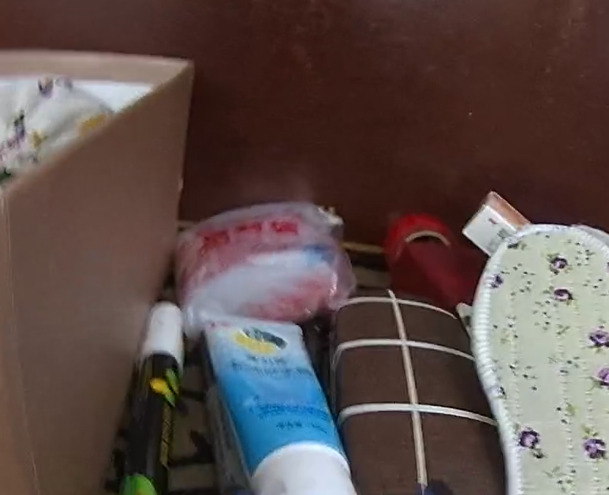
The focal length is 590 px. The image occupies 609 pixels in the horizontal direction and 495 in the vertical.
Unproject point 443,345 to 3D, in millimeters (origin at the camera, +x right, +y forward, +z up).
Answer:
(56, 232, -39)

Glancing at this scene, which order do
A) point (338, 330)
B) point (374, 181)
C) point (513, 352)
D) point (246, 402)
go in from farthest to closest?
point (374, 181) > point (338, 330) > point (513, 352) > point (246, 402)

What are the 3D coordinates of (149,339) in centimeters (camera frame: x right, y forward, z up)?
(-6.5, 23.9, -3.7)

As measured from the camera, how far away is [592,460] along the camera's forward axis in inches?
6.46

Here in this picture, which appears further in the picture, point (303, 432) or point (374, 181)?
point (374, 181)

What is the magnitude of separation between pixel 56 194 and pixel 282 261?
0.570 feet

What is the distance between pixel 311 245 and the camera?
285 mm

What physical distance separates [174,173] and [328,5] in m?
0.129

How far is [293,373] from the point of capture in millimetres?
215

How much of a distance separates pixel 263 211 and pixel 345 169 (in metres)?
0.061

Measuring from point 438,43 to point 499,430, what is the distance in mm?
235

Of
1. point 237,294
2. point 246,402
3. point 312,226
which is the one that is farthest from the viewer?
point 312,226

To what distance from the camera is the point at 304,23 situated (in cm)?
32.3

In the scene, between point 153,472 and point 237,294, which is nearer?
point 153,472

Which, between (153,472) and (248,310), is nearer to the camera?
(153,472)

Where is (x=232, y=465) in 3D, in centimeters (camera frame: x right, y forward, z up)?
(-2.3, 17.1, -6.6)

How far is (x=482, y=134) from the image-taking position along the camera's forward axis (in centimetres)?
35.5

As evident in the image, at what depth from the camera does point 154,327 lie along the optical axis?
24.9 cm

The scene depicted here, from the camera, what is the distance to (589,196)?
37.4 cm

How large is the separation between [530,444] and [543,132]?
0.245m

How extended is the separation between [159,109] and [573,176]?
0.909ft

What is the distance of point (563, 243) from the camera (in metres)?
0.232

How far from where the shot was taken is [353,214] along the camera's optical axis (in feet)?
1.204
